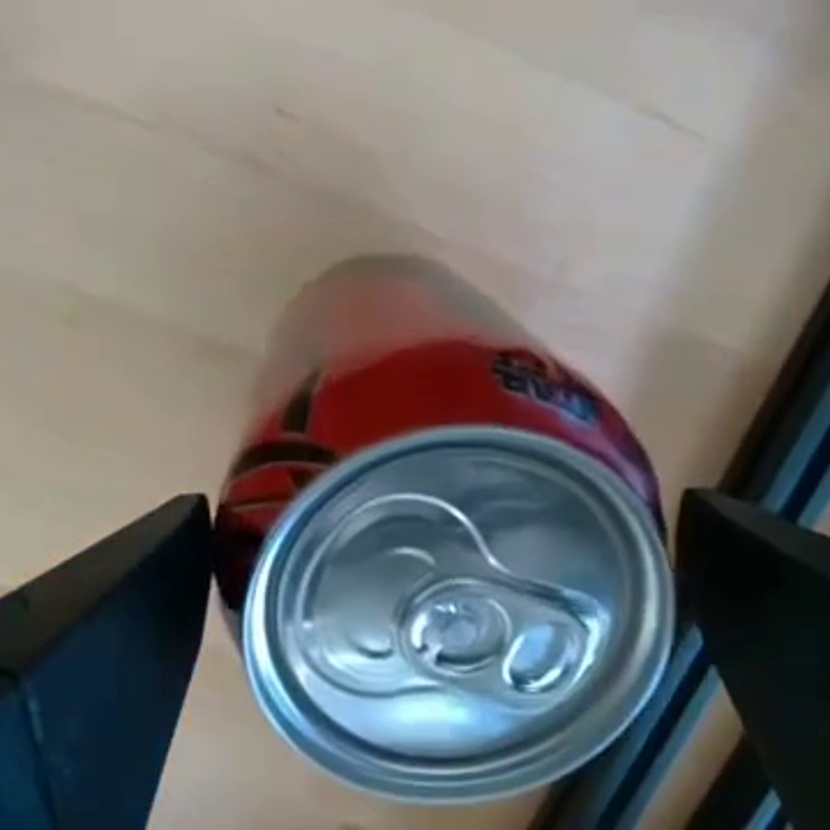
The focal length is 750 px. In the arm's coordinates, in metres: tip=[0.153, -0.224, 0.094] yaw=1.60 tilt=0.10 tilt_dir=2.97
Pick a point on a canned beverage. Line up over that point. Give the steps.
Canned beverage: pixel (446, 584)
Going straight down, the gripper lands at: (446, 542)
Offset right in the picture ≈ -0.002 m
Offset up in the picture ≈ 0.001 m
Picture right, in the arm's axes = (cos(yaw), sin(yaw)) = (cos(1.60), sin(1.60)) = (-0.029, 1.000)
Picture up, in the arm's axes = (-sin(yaw), cos(yaw)) = (-1.000, -0.029)
Move = offset right * picture right + offset up * picture up = -0.002 * (-0.029, 1.000) + 0.001 * (-1.000, -0.029) = (-0.001, -0.002) m
Target = tip + move = (0.153, -0.224) + (-0.001, -0.002) = (0.152, -0.226) m
Distance to move = sqrt((-0.001)^2 + (-0.002)^2) = 0.002 m
Lined up already (within 0.02 m)? 0.002 < 0.02, so yes
